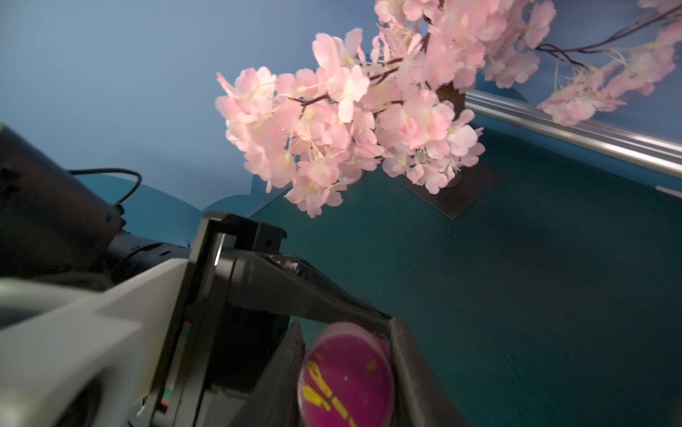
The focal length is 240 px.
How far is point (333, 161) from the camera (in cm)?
20.5
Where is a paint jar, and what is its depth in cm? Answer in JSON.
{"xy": [346, 377], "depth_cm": 6.4}
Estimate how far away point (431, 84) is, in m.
0.22
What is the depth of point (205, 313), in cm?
10.6
